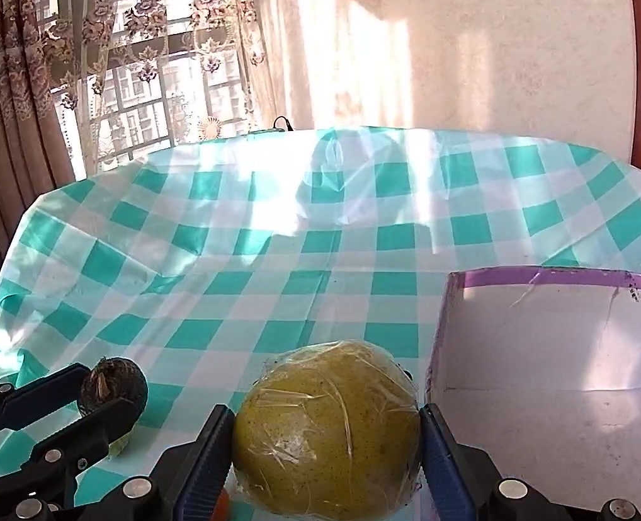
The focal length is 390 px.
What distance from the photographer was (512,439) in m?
0.254

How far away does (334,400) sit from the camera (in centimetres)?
9.8

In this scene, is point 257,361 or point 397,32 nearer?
point 257,361

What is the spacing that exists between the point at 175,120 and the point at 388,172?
107.7cm

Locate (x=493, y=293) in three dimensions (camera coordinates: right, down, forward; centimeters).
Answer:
(12.9, 2.1, 26.7)

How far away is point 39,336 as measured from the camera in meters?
0.415

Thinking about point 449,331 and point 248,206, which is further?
point 248,206

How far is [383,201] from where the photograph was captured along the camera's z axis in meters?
0.618

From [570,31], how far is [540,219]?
0.488 metres

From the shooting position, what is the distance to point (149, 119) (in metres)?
1.295

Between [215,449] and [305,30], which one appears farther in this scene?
[305,30]

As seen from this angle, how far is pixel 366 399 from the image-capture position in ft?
0.321

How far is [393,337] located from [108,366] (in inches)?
11.42

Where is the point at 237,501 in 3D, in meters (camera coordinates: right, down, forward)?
(-0.062, 0.172, 0.238)

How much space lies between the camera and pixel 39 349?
40.4 cm

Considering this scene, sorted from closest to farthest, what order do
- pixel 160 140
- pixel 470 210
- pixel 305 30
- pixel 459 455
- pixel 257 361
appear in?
pixel 459 455 < pixel 257 361 < pixel 470 210 < pixel 305 30 < pixel 160 140

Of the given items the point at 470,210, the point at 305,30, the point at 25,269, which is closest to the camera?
the point at 25,269

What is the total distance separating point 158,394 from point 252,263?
271 millimetres

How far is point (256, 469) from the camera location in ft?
0.309

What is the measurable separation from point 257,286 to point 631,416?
0.462m

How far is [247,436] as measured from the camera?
99 mm

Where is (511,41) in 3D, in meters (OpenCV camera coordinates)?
(0.434, -0.529, 0.724)

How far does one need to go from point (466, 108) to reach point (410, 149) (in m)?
0.454
